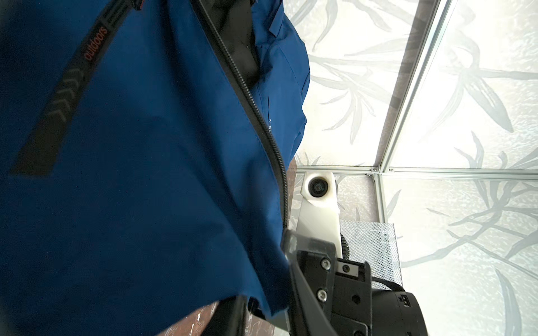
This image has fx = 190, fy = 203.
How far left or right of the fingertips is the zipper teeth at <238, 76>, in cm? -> left 1.7cm
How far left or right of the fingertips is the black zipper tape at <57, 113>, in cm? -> left 11.0cm
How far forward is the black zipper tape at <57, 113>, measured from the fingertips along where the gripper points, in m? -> 0.040m
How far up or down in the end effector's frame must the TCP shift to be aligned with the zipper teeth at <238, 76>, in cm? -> up 8.2cm
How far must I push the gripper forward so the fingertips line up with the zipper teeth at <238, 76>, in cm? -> 6.7cm
